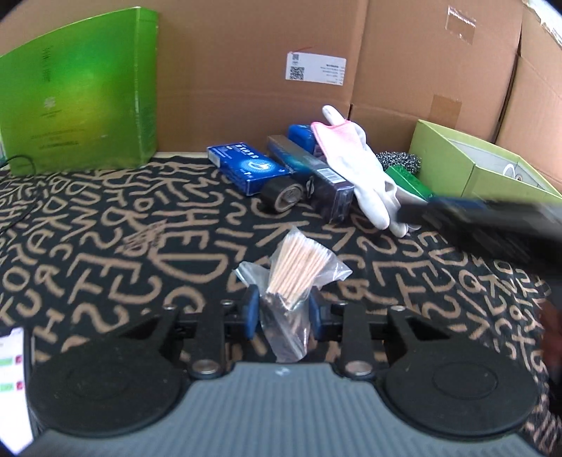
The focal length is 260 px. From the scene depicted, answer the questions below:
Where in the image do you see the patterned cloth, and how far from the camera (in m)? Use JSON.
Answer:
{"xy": [105, 246], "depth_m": 0.189}

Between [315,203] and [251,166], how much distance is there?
87 mm

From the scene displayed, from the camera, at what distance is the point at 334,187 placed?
9.29 inches

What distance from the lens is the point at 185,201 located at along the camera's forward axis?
0.839ft

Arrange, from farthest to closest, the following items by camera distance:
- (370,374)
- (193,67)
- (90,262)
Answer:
(193,67), (90,262), (370,374)

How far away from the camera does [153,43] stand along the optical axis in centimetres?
24.3

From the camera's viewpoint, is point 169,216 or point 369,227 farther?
point 369,227

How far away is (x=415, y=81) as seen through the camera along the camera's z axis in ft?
1.04

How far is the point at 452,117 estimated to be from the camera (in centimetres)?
36.0

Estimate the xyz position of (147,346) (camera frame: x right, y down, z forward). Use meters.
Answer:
(-0.040, 0.035, 0.065)

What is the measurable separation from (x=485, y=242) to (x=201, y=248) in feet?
0.65

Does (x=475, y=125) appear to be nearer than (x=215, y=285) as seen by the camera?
No

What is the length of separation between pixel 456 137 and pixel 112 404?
1.650ft

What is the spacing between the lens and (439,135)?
0.30 m

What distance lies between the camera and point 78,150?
0.26m

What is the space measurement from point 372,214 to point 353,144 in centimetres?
11.8

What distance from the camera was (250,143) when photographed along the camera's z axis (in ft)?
1.21

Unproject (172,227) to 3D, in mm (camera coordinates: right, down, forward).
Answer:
(-99, -1, 221)
